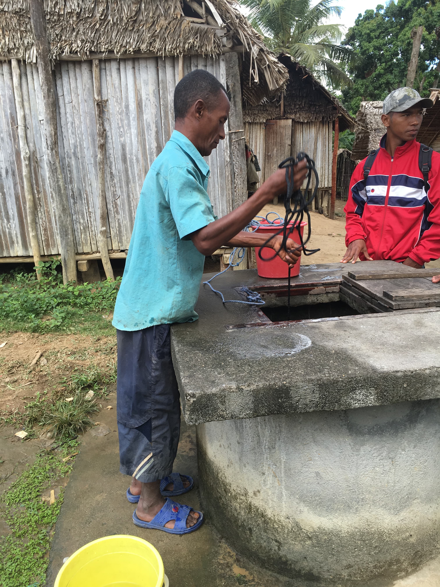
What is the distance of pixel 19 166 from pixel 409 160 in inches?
183

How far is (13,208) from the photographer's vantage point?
219 inches

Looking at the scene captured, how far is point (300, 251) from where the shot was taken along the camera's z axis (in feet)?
6.70

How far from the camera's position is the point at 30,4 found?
4.73 meters

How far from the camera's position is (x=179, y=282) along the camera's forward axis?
5.98ft

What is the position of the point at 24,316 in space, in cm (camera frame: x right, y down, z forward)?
(-222, 26, 484)

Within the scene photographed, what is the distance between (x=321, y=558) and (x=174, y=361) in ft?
3.38

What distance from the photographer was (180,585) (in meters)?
1.81

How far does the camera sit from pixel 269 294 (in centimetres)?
252

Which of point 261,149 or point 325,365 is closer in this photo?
point 325,365

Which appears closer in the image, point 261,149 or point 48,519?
point 48,519

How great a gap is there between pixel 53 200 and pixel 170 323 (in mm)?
4111

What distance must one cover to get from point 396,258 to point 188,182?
2.02 meters

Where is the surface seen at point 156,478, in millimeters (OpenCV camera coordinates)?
(-304, 882, 2029)

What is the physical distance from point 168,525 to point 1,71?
543 cm

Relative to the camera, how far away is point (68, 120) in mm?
5250

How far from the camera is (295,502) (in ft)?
5.67

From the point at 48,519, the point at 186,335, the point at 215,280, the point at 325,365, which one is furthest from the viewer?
the point at 215,280

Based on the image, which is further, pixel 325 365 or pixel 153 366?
pixel 153 366

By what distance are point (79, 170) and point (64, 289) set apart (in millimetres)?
1507

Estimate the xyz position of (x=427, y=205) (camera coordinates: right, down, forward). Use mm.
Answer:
(1409, -600, 2895)

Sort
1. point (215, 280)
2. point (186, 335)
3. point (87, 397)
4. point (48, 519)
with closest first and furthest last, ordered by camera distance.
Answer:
1. point (186, 335)
2. point (48, 519)
3. point (215, 280)
4. point (87, 397)

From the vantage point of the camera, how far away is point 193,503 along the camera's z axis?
2.28 metres
